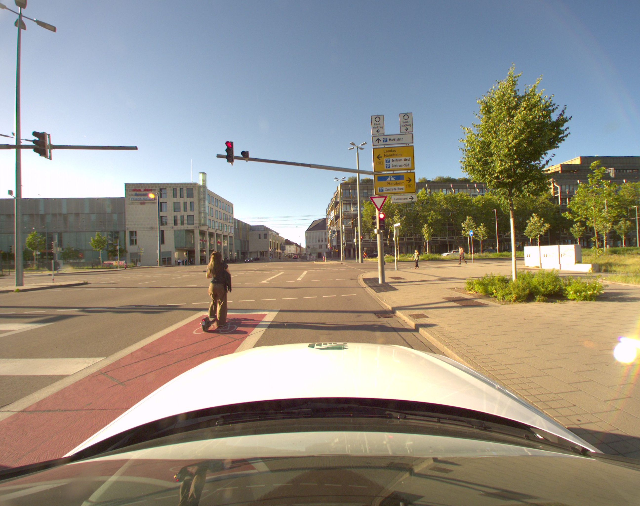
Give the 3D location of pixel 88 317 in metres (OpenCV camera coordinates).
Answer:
(-5.72, 1.58, 5.80)

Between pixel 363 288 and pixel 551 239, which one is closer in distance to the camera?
pixel 363 288

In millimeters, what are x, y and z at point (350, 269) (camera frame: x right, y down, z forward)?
(2247, 1503, 20494)

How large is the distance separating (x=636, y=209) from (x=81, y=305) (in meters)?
98.0

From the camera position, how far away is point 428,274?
14.0 metres

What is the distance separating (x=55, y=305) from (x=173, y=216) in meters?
62.6

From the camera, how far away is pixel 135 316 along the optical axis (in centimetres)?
603

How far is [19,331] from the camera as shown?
4.89 m

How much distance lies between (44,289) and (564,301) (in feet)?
65.7

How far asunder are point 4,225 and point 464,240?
118 metres

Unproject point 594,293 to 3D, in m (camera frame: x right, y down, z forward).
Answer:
(6.45, 0.99, 5.72)

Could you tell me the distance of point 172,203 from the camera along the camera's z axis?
6129 centimetres

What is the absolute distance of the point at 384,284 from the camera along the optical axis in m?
10.7

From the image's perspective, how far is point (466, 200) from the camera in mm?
56752

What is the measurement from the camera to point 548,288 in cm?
637

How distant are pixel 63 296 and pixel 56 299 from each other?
1004 mm

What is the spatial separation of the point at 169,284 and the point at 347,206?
191 ft

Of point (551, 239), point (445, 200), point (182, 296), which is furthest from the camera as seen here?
point (551, 239)

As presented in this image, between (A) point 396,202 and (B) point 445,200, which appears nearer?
(A) point 396,202

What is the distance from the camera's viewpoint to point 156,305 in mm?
7268

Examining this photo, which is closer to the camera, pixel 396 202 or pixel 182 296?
pixel 182 296

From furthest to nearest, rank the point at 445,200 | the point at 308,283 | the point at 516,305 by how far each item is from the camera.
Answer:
the point at 445,200
the point at 308,283
the point at 516,305

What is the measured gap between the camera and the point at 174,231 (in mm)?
61125
